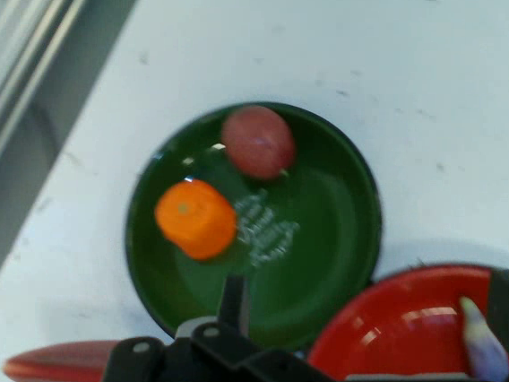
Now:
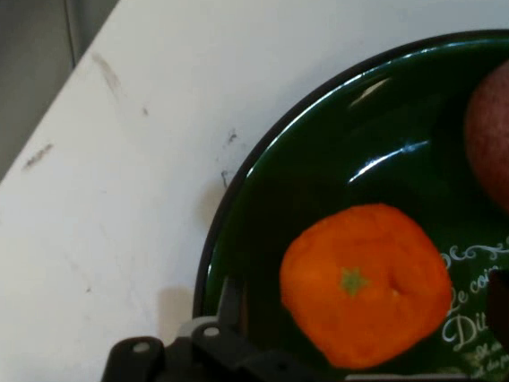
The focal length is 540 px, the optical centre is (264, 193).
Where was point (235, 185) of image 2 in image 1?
[137, 190]
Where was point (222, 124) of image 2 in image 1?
[134, 171]
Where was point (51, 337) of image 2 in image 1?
[60, 289]
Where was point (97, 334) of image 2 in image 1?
[83, 281]
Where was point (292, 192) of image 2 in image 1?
[165, 190]
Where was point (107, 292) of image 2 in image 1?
[86, 261]
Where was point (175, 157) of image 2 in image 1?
[113, 191]
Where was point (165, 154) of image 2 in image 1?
[108, 191]
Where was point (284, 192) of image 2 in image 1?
[161, 191]
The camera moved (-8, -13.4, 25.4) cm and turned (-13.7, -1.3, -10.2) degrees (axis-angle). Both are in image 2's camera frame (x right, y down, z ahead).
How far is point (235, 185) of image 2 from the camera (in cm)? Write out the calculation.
Match in image 1: (137, 190)
Lens distortion: small
Without the rotation = (137, 190) rotated by (13.7, 1.3, 10.2) degrees = (160, 37)
Disparity in y = 37 - 185 = -148 px
Pixels from centre = 37 - 193 = -156 px
Depth = (focal length · move down - pixels from centre · move ahead) / disparity = (540 · (-13.4) - (-156) · 25.4) / (-148) = (-7236 - (-3962.4)) / (-148) = -3273.6 / (-148) = 22.1 cm
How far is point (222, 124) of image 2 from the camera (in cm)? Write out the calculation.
Match in image 1: (134, 171)
Lens distortion: small
Without the rotation = (134, 171) rotated by (13.7, 1.3, 10.2) degrees = (159, 16)
Disparity in y = 16 - 124 = -108 px
Pixels from centre = 16 - 193 = -177 px
Depth = (focal length · move down - pixels from centre · move ahead) / disparity = (540 · (-13.4) - (-177) · 25.4) / (-108) = (-7236 - (-4495.8)) / (-108) = -2740.2 / (-108) = 25.4 cm
